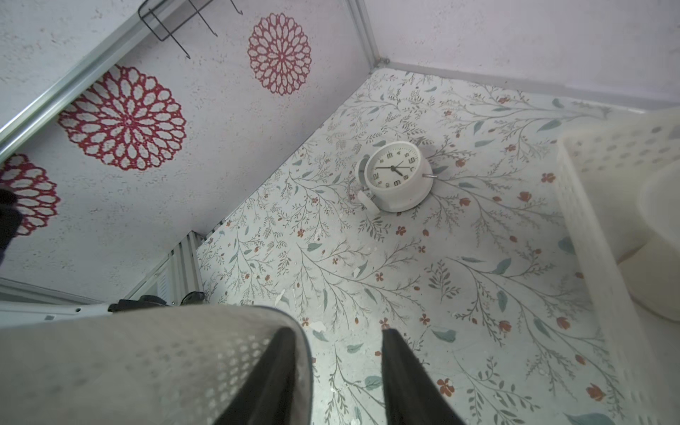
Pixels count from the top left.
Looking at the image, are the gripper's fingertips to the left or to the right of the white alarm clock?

Left

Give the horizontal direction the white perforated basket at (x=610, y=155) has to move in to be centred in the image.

Left

